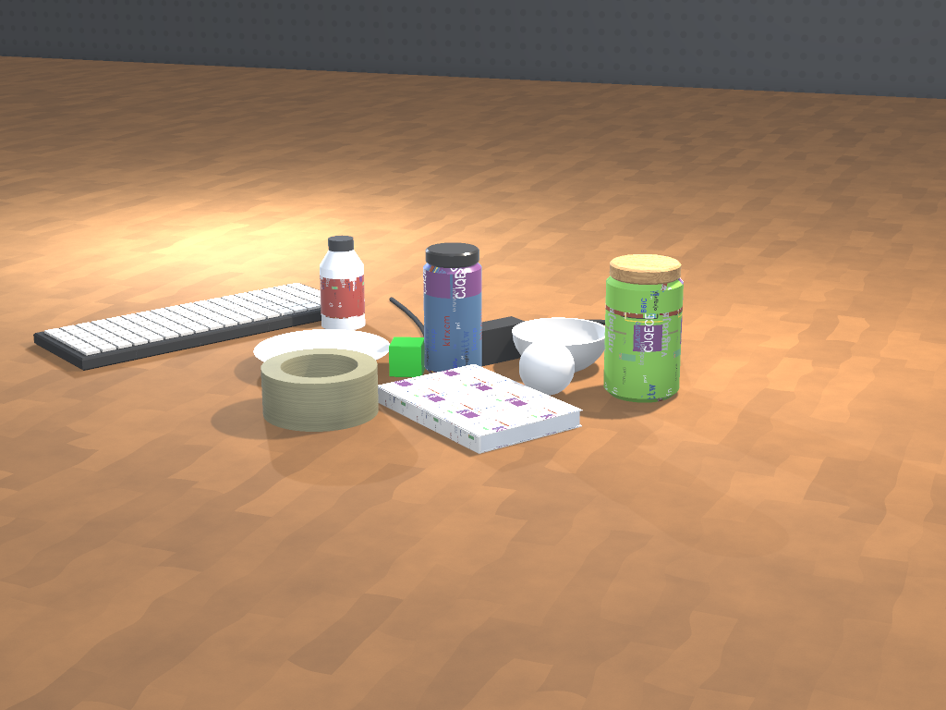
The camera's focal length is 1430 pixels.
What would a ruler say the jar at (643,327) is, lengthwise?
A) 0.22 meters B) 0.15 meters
B

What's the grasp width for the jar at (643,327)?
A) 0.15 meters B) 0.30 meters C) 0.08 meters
C

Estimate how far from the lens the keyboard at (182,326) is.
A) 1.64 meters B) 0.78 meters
A

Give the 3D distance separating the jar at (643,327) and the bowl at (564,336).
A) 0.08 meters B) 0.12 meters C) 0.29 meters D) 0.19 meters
D

